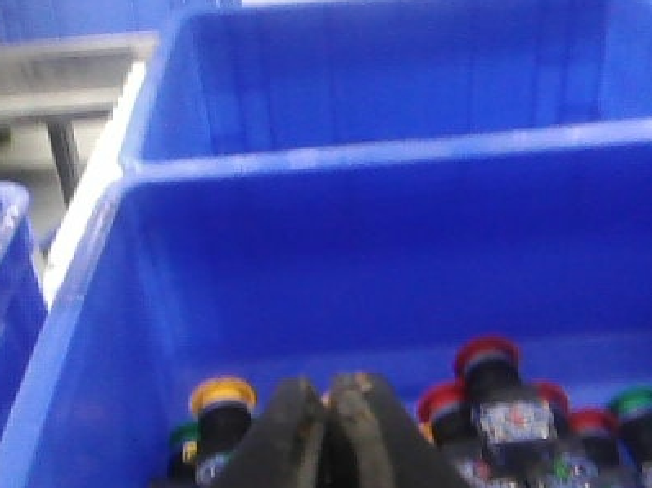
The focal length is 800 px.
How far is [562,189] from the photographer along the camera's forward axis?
488 millimetres

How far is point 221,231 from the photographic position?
0.495 metres

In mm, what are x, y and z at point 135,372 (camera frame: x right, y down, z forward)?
(-108, 73, 455)

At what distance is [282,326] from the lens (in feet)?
1.769

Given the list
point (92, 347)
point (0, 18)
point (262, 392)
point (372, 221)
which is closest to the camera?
point (92, 347)

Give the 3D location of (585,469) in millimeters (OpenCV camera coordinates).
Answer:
(131, 114, 408)

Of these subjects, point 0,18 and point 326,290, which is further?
point 0,18

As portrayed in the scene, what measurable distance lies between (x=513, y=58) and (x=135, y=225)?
0.452 m

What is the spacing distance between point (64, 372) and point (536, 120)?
59.1 centimetres

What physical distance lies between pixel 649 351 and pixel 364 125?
373 mm

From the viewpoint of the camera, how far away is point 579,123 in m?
0.809

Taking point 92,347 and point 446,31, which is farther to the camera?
point 446,31

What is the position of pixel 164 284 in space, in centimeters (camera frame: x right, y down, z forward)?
(-10.2, 2.5, 50.9)

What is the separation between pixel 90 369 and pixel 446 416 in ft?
0.631

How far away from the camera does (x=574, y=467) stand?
40.9 centimetres

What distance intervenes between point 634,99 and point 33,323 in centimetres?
53.4

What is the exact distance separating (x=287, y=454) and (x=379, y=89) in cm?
71.7

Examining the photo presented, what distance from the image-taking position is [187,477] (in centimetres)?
44.7

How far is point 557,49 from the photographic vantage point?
0.771 meters

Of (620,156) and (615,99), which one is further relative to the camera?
(615,99)

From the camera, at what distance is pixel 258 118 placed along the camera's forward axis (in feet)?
2.631

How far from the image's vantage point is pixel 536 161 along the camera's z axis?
0.477 m

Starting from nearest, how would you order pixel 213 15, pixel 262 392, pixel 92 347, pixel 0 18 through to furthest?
pixel 92 347 → pixel 262 392 → pixel 213 15 → pixel 0 18
